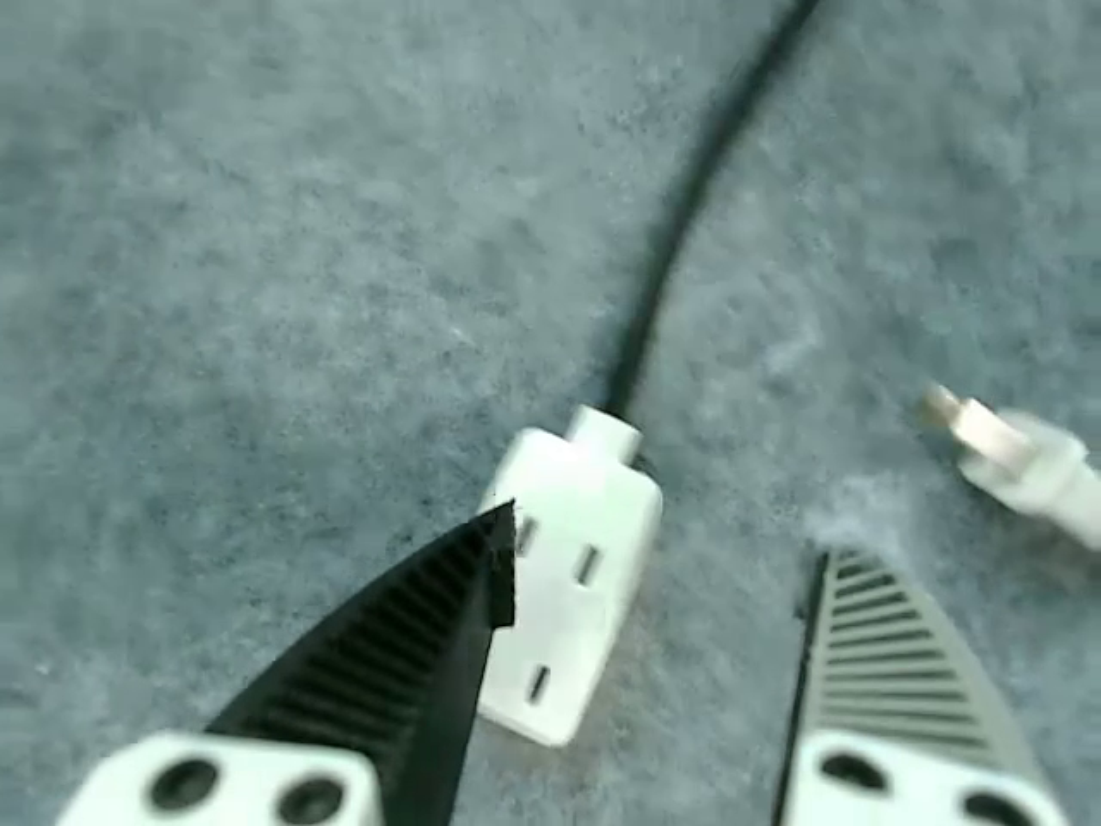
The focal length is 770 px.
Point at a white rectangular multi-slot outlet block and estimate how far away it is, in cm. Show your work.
Pixel: (587, 508)
Edges: (488, 718), (612, 417)
Size in the image = √((612 − 488)² + (718 − 417)²) = 326 px
Real size ≈ 5.8 cm
Distance = focal length × real size / size in the image = 770 × 5.8 / 326 = 13.7 cm
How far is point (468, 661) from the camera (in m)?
0.107
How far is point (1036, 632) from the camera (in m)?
0.144
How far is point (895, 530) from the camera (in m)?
0.146
